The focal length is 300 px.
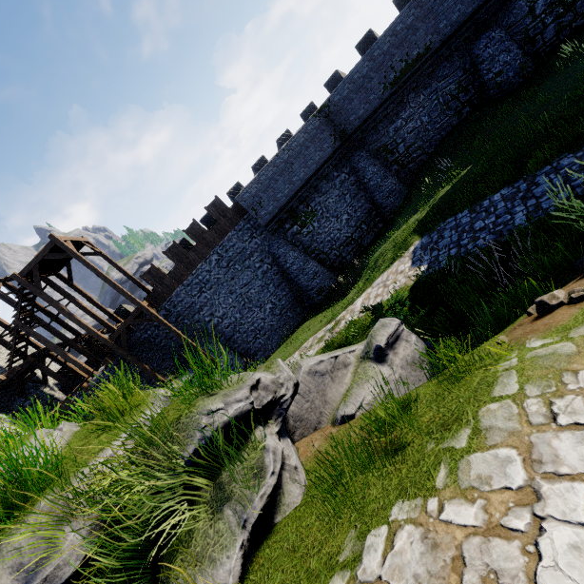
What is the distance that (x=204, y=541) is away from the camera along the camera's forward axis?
257cm

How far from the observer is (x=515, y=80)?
1554 centimetres

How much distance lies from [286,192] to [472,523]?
66.4 feet

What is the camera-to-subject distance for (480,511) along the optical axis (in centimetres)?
174

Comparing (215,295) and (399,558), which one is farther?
(215,295)

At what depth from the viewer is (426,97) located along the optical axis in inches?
719

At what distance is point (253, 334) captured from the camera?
21.7 meters

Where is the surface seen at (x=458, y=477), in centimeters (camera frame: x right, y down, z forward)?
(110, 122, 200)

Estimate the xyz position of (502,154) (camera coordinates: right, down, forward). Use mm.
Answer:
(7823, -5115, 11396)

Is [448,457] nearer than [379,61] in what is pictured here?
Yes

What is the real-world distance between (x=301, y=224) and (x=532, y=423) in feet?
65.7

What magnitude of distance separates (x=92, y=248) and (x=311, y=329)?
15.7 m

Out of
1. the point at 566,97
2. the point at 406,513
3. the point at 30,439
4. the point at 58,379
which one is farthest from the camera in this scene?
the point at 58,379

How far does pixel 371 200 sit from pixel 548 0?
12211mm

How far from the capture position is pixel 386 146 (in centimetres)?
2054

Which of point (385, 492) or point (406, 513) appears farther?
point (385, 492)

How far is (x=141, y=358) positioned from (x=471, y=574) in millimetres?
21279

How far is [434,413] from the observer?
290cm

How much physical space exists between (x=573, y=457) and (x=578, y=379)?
0.73m

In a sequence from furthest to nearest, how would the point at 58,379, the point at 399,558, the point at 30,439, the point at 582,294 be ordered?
the point at 58,379
the point at 30,439
the point at 582,294
the point at 399,558

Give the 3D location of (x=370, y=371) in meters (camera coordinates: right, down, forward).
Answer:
(1.17, 1.18, 4.54)

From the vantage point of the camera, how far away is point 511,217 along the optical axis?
27.9ft

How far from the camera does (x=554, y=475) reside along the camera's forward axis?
5.65 feet
